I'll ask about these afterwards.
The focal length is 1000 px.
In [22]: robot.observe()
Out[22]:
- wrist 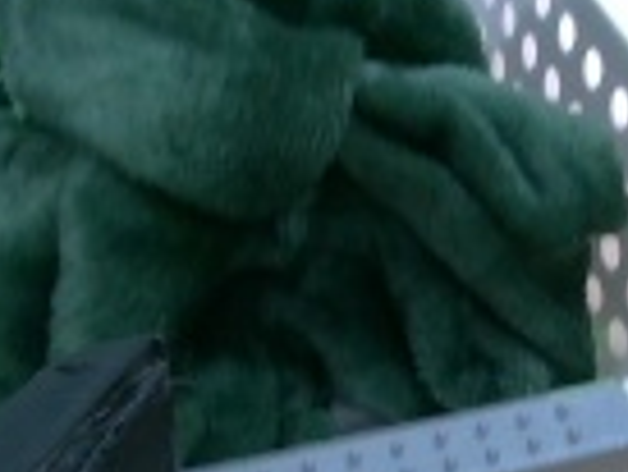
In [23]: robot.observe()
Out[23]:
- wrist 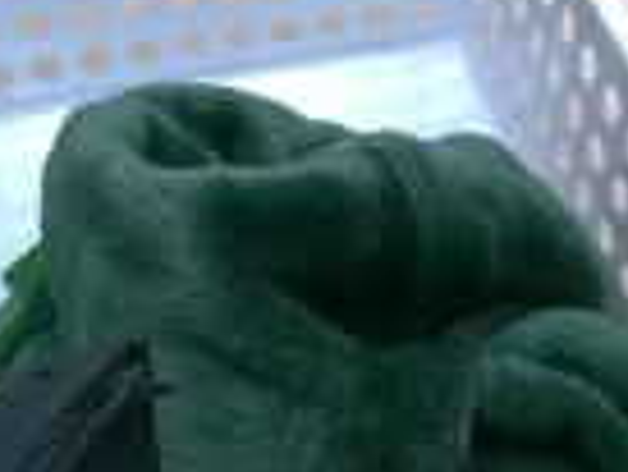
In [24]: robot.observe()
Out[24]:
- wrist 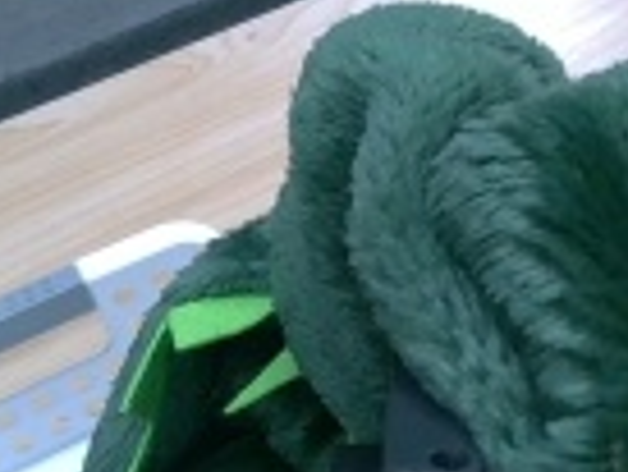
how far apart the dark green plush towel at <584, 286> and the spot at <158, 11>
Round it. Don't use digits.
One hundred fifty-two centimetres
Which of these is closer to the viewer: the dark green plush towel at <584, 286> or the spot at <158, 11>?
The dark green plush towel at <584, 286>
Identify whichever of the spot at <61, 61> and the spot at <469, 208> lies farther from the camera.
The spot at <61, 61>
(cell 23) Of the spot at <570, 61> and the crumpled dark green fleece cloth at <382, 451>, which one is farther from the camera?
The spot at <570, 61>
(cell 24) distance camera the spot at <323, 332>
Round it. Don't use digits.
Ten centimetres
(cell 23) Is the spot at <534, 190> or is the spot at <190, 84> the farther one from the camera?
The spot at <190, 84>
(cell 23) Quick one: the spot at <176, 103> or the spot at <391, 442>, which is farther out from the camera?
The spot at <176, 103>
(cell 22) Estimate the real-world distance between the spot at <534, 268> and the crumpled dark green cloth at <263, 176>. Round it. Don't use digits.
Six centimetres
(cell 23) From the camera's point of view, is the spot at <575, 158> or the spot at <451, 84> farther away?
The spot at <451, 84>
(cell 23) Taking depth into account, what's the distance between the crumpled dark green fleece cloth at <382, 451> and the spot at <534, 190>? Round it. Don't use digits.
Seven centimetres
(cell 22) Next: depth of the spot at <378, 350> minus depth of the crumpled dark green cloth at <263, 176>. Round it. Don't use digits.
Three centimetres
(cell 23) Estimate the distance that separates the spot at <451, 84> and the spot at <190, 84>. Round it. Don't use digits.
Eleven centimetres
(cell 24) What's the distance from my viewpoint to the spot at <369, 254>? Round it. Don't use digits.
Nine centimetres
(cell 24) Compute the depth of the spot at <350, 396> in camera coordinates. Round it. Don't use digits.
Nine centimetres
